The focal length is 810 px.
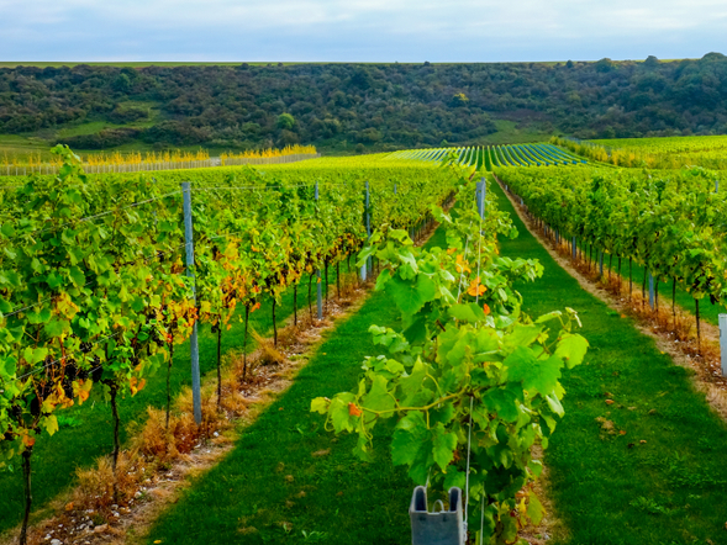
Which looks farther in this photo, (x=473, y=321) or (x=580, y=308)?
(x=580, y=308)

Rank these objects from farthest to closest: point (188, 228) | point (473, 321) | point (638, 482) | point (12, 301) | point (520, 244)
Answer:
point (520, 244) > point (188, 228) > point (638, 482) > point (12, 301) > point (473, 321)

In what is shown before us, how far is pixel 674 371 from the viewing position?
9307mm

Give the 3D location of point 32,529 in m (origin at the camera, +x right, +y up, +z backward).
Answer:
(-2.30, -1.81, -6.03)

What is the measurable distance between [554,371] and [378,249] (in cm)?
118

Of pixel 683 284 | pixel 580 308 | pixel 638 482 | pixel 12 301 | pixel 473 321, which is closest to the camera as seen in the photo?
pixel 473 321

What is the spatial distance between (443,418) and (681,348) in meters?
8.54

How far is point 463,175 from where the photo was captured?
312 inches

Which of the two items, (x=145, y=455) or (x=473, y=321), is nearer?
(x=473, y=321)

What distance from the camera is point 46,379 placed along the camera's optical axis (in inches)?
214

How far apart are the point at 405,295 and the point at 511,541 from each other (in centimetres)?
132

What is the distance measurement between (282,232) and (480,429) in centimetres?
776

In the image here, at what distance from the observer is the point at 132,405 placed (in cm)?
908

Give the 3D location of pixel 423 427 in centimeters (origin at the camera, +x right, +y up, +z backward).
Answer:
(21, -53, -279)

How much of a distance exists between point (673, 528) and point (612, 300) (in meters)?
9.27

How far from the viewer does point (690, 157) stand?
44170 mm

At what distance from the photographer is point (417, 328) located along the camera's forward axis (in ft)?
11.4

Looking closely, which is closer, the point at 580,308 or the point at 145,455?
the point at 145,455

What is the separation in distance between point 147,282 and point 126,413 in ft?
8.42

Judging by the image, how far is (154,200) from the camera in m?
7.12

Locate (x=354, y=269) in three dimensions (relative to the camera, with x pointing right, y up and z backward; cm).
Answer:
(-17, 7, -1806)

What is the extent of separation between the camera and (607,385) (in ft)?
29.5

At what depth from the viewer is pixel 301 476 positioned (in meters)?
6.87
